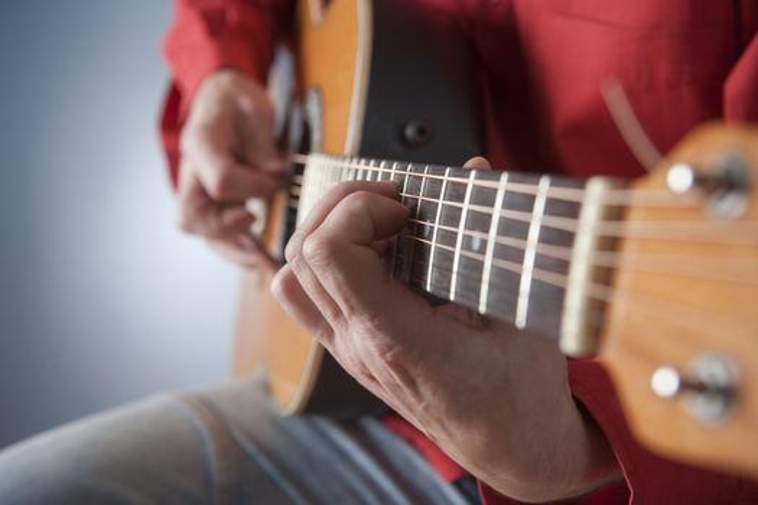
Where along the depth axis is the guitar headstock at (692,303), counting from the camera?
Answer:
The camera is 28.2 centimeters from the guitar headstock at (692,303).
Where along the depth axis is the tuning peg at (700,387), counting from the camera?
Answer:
The camera is 27.9 centimeters from the tuning peg at (700,387).
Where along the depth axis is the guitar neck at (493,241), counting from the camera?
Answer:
The camera is 34.3 centimeters from the guitar neck at (493,241).
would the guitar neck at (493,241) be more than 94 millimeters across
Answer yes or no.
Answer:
No.
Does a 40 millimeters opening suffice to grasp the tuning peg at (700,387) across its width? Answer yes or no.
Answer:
Yes.
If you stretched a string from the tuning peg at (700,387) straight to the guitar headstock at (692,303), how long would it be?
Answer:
About 2.3 centimeters apart.
